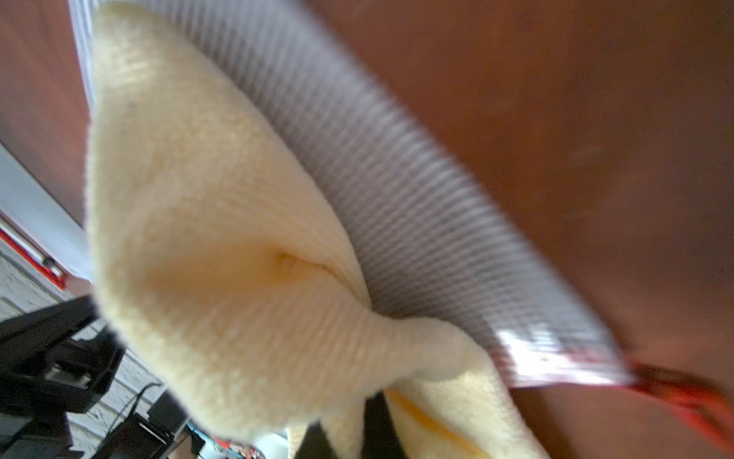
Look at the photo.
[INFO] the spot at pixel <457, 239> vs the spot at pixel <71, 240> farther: spot at pixel <71, 240>
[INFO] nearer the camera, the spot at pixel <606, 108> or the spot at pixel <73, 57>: spot at pixel <606, 108>
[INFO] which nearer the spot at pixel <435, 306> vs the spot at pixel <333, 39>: spot at pixel <333, 39>
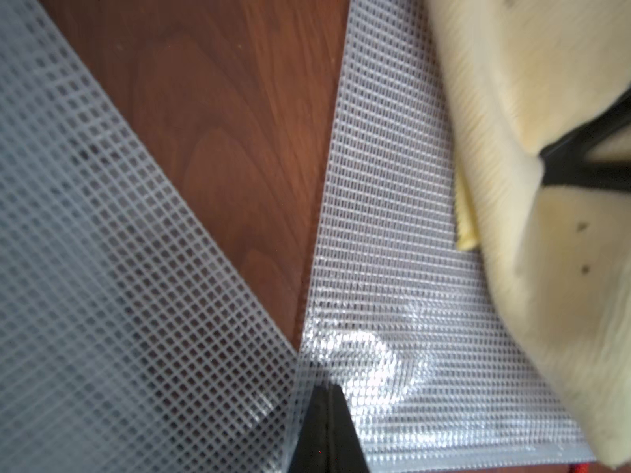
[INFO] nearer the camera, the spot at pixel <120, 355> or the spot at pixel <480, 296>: spot at pixel <120, 355>
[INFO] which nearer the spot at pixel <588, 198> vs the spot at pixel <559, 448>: spot at pixel <588, 198>
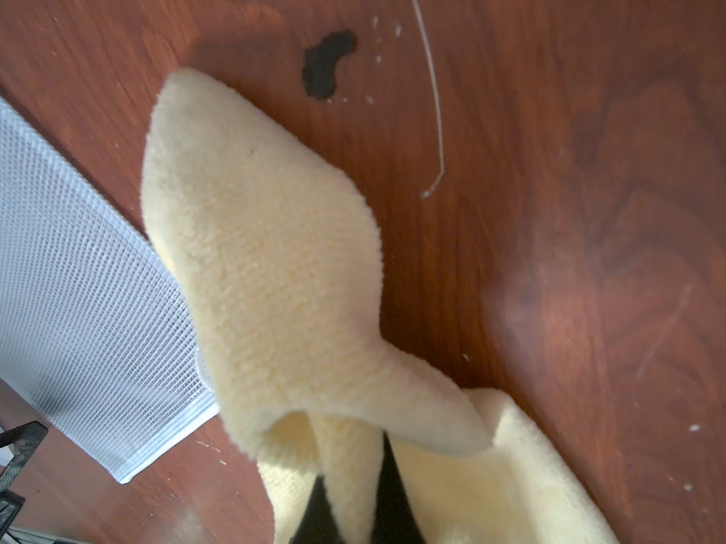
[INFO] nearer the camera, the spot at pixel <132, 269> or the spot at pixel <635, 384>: spot at pixel <635, 384>
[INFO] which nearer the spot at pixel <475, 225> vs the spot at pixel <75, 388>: spot at pixel <475, 225>
